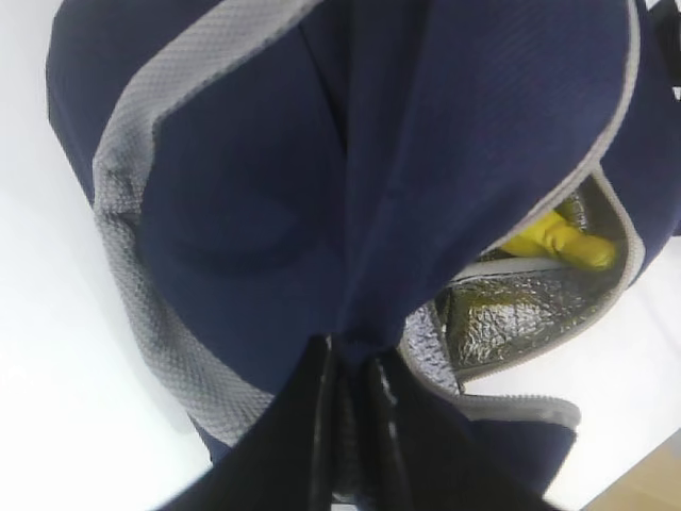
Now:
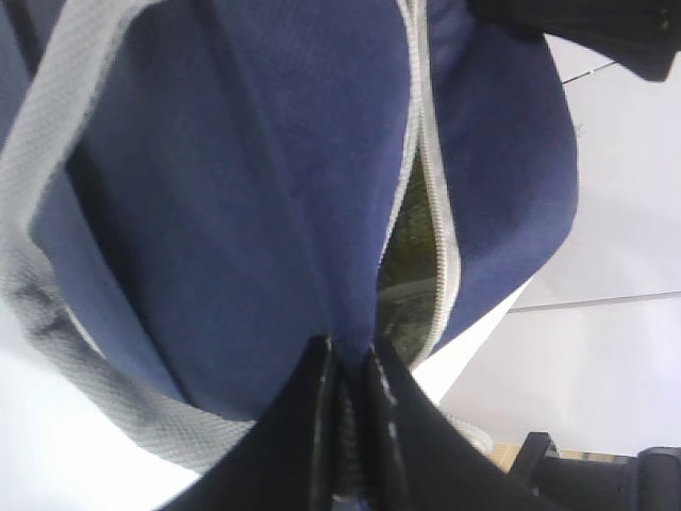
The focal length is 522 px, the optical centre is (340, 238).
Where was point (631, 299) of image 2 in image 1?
out of view
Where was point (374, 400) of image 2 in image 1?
on the gripper
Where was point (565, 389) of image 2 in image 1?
out of view
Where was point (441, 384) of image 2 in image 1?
out of view
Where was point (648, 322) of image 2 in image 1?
out of view
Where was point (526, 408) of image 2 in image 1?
out of view
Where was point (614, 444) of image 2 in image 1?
out of view
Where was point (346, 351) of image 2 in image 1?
on the gripper
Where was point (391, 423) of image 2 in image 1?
on the gripper
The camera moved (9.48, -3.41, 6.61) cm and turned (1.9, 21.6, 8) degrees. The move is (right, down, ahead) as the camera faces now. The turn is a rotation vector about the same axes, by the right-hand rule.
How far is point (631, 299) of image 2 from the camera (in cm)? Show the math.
Match in image 1: out of view, so can't triangulate
Estimated depth ≈ 82.2 cm
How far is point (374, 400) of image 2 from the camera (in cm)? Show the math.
Match in image 1: it moves with the camera, so can't triangulate
Estimated depth ≈ 9.3 cm
